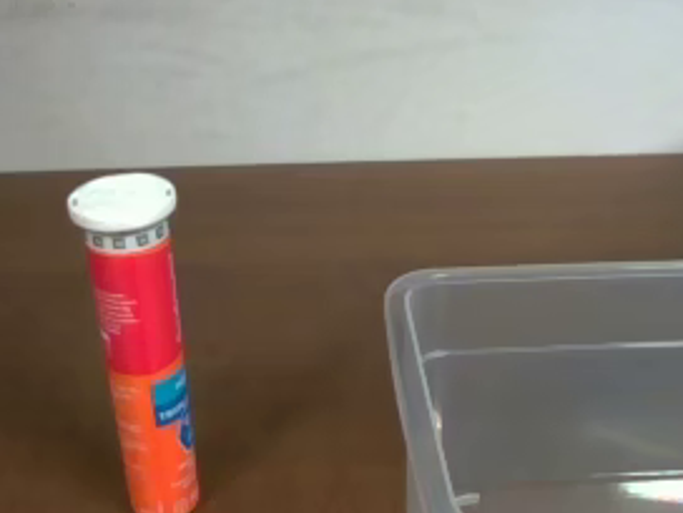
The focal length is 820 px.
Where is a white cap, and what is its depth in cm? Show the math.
Location: (119, 204)
Opposite edges: (69, 203), (174, 203)
Apparent size = 174 − 69 = 105 px
Actual size ≈ 3.4 cm
Distance from the camera = focal length × actual size / apparent size = 820 × 3.4 / 105 = 26.6 cm
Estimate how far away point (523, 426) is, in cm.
32.9
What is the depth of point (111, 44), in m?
0.584
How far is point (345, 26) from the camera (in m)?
0.587
